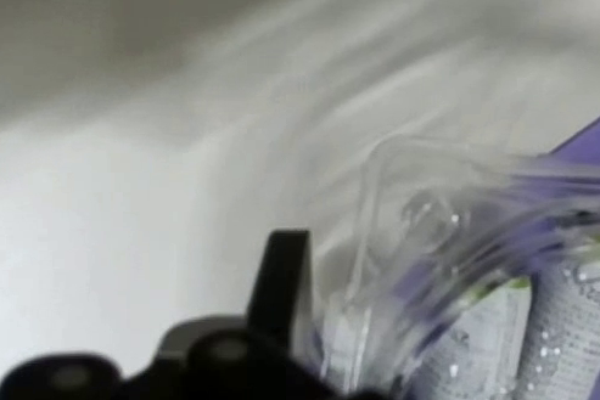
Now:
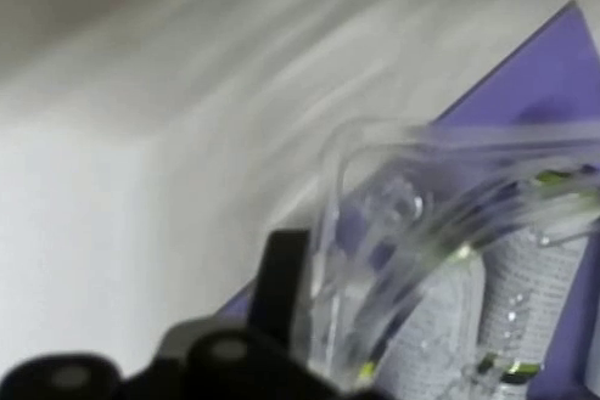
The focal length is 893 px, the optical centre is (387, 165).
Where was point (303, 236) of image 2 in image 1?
on the gripper
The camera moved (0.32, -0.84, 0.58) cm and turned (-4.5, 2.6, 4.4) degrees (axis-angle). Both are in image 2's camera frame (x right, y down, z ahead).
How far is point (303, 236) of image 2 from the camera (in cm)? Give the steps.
Match in image 1: it moves with the camera, so can't triangulate
Estimated depth ≈ 15.1 cm
